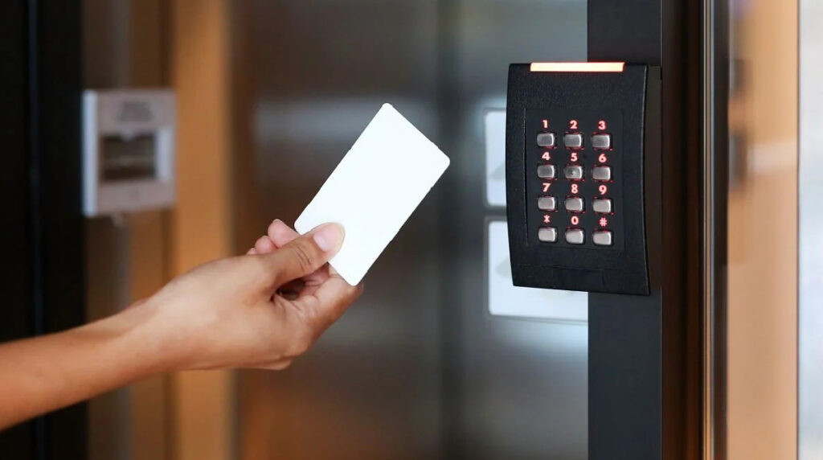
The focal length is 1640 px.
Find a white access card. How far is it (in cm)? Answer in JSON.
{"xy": [375, 189], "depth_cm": 90.7}
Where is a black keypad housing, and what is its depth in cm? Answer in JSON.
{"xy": [569, 151], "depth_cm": 81.5}
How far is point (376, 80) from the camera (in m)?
1.104
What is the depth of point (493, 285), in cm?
111.2
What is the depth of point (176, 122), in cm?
106.5
